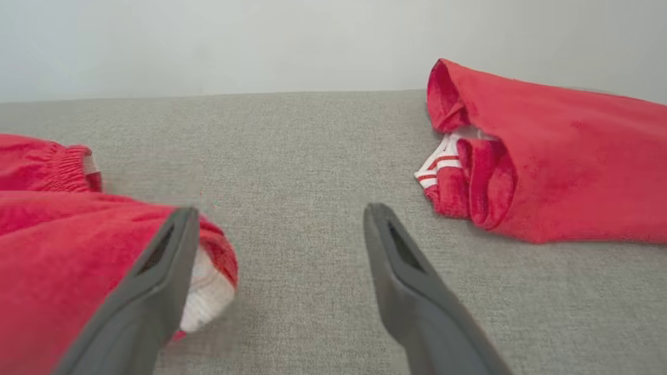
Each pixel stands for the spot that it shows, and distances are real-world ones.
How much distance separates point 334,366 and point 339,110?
0.811 ft

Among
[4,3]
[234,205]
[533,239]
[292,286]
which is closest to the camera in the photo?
[292,286]

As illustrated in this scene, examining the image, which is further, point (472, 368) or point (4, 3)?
point (4, 3)

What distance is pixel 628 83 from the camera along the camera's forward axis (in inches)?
22.23

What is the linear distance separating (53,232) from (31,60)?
0.542 meters

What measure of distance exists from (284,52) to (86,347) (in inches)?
20.68

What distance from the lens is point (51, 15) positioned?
20.51 inches

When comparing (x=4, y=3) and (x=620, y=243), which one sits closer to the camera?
(x=620, y=243)

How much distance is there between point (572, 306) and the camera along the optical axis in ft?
0.663

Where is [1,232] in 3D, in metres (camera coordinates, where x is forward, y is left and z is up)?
(0.177, 0.154, -0.021)

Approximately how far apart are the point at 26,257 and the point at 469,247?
209mm

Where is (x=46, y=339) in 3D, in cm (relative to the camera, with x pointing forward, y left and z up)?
(14.9, 11.2, -5.9)

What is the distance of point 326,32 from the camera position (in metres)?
0.536

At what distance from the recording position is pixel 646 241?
0.235 m

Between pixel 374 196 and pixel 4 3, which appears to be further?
pixel 4 3

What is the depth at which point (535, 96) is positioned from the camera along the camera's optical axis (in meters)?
0.315

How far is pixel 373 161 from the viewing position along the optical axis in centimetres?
29.8

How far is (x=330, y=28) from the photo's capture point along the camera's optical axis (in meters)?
0.532

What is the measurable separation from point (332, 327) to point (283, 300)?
1.09 inches

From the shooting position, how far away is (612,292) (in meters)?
0.210

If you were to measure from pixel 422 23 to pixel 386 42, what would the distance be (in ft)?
0.155

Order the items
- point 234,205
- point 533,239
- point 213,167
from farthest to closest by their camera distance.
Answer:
point 213,167 → point 234,205 → point 533,239

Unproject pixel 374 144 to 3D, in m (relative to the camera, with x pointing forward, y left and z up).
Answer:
(0.317, -0.030, 0.032)
